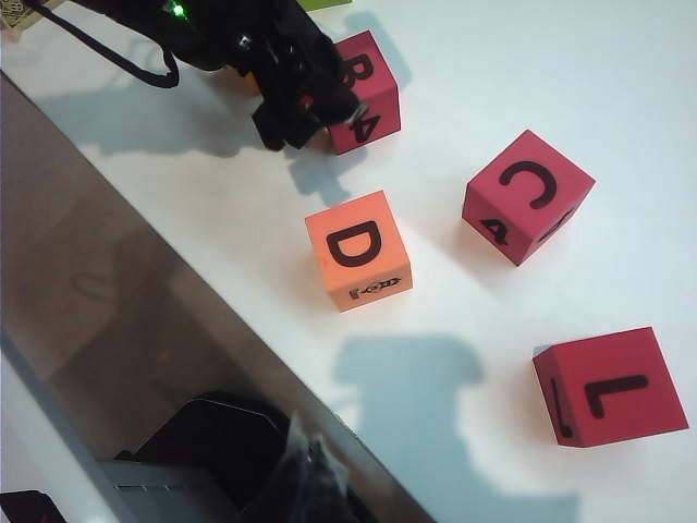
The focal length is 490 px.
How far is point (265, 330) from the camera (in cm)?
33.2
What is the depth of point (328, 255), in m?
0.288
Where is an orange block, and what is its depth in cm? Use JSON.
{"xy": [364, 264], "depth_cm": 28.4}
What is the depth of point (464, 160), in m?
0.352
